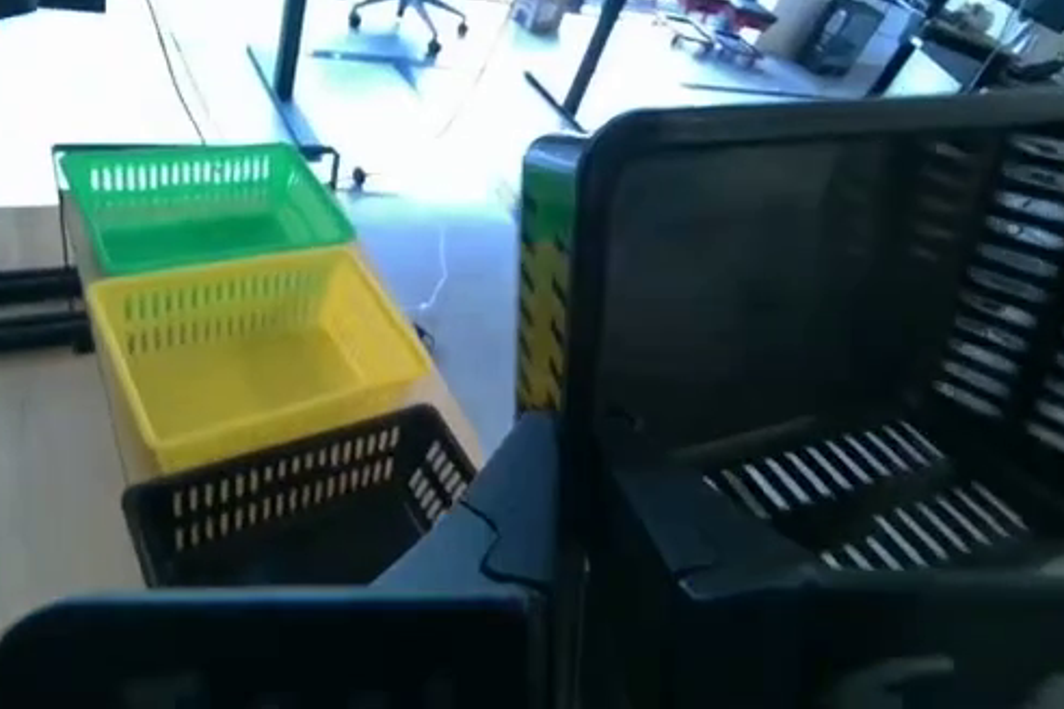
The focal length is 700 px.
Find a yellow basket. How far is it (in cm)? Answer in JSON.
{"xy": [262, 349], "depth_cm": 45.9}
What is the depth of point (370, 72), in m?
3.340
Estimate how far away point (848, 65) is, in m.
5.607
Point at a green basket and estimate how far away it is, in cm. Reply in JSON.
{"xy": [180, 204], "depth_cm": 50.5}
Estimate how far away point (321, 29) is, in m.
3.482
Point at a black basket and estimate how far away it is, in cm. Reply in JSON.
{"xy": [301, 513], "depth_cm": 37.3}
